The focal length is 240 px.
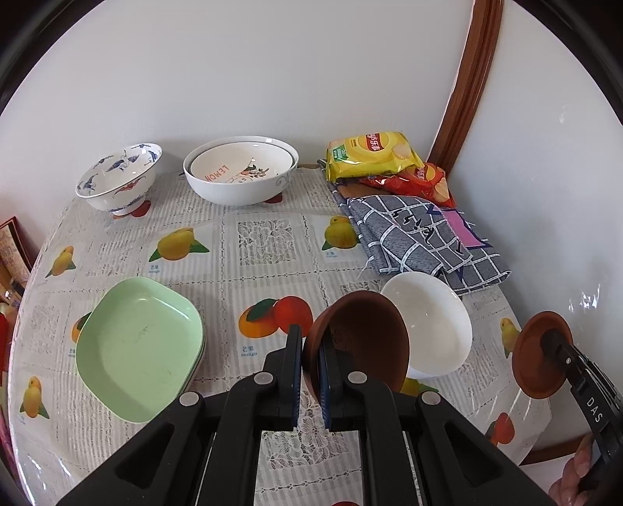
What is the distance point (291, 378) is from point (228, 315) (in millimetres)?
198

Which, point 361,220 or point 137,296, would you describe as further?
point 361,220

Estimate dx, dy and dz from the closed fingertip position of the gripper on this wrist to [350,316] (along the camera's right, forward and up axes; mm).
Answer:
(25, 3, 9)

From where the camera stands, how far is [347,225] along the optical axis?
1.211 ft

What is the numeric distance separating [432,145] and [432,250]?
429 millimetres

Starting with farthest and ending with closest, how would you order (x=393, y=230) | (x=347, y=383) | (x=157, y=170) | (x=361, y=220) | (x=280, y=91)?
(x=157, y=170), (x=280, y=91), (x=361, y=220), (x=393, y=230), (x=347, y=383)

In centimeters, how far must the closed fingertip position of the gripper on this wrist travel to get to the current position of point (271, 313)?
14.3

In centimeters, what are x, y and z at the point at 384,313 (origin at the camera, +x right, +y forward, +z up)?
(4.3, 12.7, -2.4)

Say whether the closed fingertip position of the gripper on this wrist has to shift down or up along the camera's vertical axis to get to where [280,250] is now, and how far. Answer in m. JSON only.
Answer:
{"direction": "up", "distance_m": 0.063}

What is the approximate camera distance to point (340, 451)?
0.595 feet

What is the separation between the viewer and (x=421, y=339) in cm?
26.4

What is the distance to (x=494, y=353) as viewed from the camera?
266 mm

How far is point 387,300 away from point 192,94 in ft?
1.59

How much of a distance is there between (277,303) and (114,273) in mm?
241

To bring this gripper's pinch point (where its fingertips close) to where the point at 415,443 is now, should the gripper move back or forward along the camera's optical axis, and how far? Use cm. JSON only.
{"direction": "back", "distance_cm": 7.5}

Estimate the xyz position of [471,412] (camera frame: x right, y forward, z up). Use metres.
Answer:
(0.206, 0.210, -0.177)

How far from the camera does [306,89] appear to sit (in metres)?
0.39

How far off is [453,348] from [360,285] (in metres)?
0.14

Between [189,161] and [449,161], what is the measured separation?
2.105ft

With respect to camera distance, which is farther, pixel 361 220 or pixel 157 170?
pixel 157 170

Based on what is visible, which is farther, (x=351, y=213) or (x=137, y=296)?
(x=351, y=213)

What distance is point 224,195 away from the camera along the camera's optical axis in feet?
1.05

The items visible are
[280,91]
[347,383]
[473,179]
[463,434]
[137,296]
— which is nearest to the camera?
[463,434]

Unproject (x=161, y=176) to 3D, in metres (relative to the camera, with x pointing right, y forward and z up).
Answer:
(-0.313, 0.416, 0.204)

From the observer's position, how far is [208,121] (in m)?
0.38

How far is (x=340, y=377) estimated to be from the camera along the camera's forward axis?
7.7 centimetres

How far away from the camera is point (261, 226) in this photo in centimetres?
34.6
